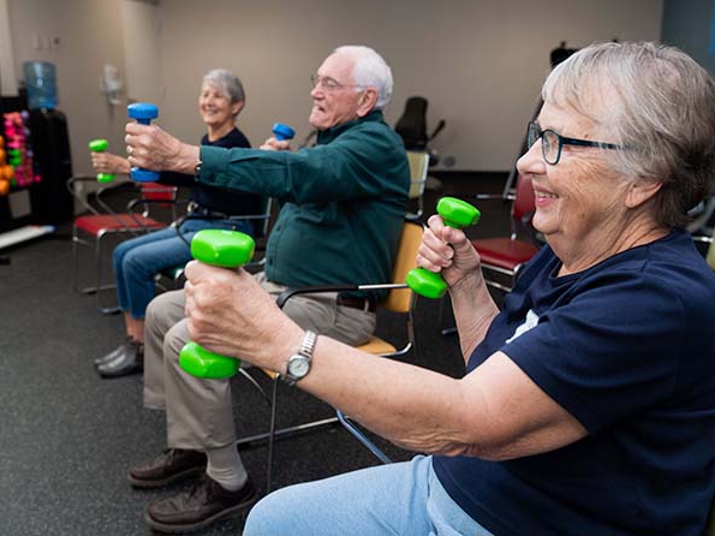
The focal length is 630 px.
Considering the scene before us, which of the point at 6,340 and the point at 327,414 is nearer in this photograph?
the point at 327,414

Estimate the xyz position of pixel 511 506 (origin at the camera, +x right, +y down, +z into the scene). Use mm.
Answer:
(215, 333, 878)

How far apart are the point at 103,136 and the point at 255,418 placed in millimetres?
5659

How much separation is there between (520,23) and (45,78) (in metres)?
6.36

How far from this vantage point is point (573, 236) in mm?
912

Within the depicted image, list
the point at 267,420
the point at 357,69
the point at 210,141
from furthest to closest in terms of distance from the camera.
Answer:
the point at 210,141 → the point at 267,420 → the point at 357,69

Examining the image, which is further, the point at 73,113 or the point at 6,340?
the point at 73,113

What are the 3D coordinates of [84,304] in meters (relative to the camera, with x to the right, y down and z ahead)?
(-1.54, 0.21, 3.57)

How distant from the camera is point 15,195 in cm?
528

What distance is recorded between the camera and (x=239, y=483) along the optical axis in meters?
1.83

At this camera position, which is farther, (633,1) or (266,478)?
(633,1)

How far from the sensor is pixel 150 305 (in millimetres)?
2129

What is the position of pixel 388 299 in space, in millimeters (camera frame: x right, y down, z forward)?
(103, 105, 2067)

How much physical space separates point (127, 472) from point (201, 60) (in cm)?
780

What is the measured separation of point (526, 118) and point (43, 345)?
7.91 m

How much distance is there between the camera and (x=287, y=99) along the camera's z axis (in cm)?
904

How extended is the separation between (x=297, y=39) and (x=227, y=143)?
6.62 meters

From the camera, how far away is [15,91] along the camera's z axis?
539 centimetres

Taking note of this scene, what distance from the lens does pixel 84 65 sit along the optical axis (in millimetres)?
6568

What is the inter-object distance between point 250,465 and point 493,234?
12.7ft

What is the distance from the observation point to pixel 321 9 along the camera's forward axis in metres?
8.83

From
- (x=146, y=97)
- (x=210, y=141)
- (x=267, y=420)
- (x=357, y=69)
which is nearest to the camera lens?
(x=357, y=69)

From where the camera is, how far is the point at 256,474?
205 cm
